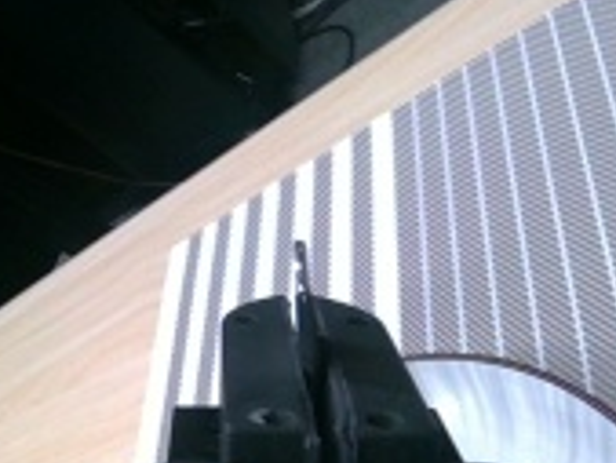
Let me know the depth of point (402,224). ~13 inches
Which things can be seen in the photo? A black gripper, a striped mat, a light wooden tabletop, part of a round silver object and a dark background with a cable.
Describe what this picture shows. A black gripper is held above a grey and white striped mat on a light wooden table, with part of a round, shiny silver object at the lower right.
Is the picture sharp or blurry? Somewhat blurry
